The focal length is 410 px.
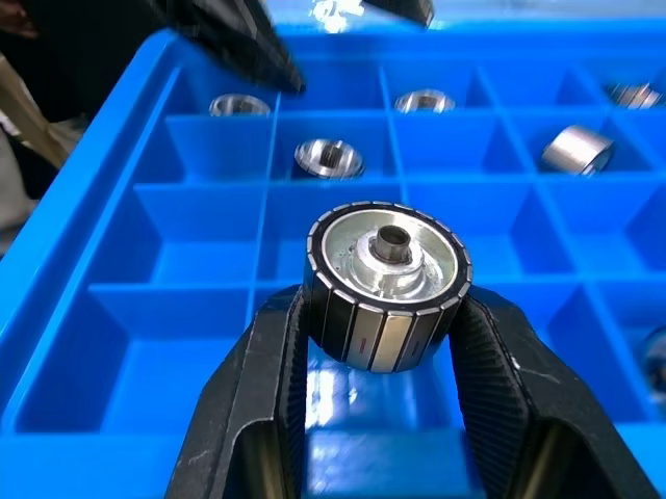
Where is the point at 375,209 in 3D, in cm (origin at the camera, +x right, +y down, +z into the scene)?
(1.1, -1.0, 10.2)

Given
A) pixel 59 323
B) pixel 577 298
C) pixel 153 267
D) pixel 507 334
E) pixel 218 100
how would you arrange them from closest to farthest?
pixel 507 334 < pixel 59 323 < pixel 577 298 < pixel 153 267 < pixel 218 100

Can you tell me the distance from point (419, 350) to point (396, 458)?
2.2 centimetres

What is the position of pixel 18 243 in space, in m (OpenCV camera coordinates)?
(-0.089, -0.002, 0.116)

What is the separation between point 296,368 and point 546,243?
0.409 ft

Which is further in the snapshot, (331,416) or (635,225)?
(635,225)

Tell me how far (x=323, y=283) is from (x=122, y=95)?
148mm

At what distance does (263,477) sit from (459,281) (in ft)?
0.170

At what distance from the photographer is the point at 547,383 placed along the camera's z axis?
63 mm

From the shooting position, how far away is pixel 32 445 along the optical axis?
84mm

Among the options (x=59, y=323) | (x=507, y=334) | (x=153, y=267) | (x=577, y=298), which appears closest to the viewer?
(x=507, y=334)

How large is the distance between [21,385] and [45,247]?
3.8 cm

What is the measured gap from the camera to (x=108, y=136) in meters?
0.154

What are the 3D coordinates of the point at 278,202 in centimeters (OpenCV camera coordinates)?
(-2.0, -1.9, 16.5)

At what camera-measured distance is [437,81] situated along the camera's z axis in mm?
220

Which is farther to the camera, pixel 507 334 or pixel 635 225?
pixel 635 225

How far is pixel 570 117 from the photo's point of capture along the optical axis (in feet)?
0.634

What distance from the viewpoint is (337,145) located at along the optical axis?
0.189 metres

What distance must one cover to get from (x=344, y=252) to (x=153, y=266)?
0.351 ft

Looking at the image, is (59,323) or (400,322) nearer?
(400,322)

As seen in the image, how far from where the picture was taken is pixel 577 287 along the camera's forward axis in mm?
134

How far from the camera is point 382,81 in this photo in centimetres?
21.0

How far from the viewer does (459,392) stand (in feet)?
0.279
